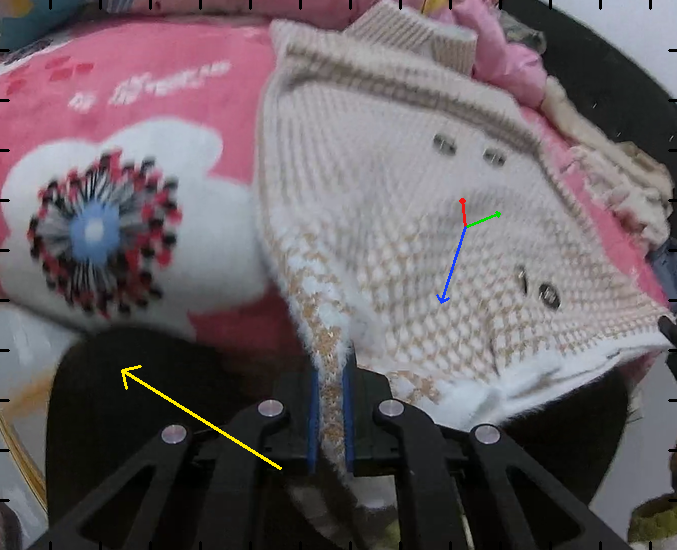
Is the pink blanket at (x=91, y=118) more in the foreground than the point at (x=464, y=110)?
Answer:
yes
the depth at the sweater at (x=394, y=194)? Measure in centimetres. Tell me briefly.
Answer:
I'd say 21.6 centimetres.
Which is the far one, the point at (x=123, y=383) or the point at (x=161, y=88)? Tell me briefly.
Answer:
I think the point at (x=161, y=88).
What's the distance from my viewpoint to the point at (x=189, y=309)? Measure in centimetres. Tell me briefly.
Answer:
Somewhere near 18.9 centimetres.
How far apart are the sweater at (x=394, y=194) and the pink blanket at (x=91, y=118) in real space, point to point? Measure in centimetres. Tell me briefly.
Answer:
Just about 27.6 centimetres.
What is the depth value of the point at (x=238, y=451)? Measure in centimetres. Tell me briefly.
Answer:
6.0 centimetres.
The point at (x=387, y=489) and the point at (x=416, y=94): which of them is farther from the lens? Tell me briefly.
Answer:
It would be the point at (x=416, y=94).
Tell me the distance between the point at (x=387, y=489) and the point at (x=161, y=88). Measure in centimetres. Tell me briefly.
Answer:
35.4 centimetres
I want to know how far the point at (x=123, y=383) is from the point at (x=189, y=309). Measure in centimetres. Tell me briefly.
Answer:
That's roughly 6.8 centimetres.
